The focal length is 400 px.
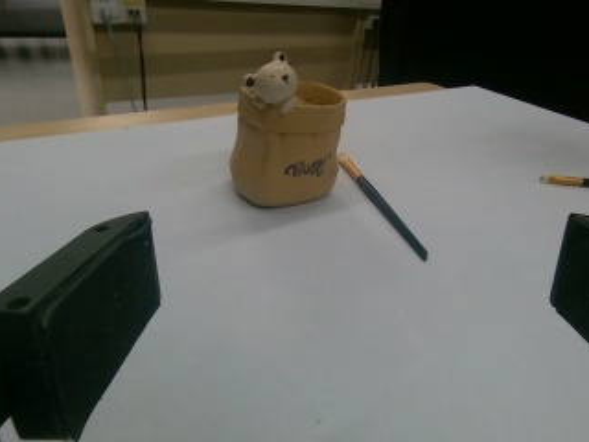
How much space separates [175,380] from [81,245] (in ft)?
0.398

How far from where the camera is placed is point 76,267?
6.5 cm

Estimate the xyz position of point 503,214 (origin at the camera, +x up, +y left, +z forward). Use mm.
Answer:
(5, -171, 318)

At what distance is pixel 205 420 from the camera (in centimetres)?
16.1

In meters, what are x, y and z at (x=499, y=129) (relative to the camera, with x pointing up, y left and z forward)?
(0.118, -0.266, 0.503)

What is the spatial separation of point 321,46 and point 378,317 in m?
1.783

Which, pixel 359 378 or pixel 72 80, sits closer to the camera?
pixel 359 378

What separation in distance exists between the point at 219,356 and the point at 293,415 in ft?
0.145

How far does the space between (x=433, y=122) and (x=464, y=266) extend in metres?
0.301

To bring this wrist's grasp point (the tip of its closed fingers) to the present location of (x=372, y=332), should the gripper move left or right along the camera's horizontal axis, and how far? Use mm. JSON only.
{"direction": "right", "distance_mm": 25}

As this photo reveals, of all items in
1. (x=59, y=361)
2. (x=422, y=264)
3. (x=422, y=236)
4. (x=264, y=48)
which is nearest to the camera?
(x=59, y=361)

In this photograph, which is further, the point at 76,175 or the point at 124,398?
the point at 76,175

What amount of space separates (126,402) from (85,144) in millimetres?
267

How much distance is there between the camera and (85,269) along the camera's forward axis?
0.066 m

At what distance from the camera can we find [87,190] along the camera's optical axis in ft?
0.976

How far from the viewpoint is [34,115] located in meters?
2.230

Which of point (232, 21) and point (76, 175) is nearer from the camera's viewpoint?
point (76, 175)

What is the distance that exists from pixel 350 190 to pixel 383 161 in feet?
0.255

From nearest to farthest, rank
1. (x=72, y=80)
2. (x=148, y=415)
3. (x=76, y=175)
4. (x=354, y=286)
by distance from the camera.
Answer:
(x=148, y=415) → (x=354, y=286) → (x=76, y=175) → (x=72, y=80)

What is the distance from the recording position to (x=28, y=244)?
0.795 ft

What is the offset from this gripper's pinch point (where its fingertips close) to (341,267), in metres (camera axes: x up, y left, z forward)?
(-0.023, -0.014, 0.133)

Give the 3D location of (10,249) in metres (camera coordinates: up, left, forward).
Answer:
(-0.017, 0.165, 0.237)

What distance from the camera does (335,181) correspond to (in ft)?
1.043

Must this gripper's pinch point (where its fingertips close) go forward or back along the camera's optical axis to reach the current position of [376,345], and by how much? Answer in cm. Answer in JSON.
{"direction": "forward", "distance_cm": 8.6}

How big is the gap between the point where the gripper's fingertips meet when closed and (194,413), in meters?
0.105

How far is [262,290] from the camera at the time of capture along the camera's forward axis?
0.225 meters

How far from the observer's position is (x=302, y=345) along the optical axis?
0.195 meters
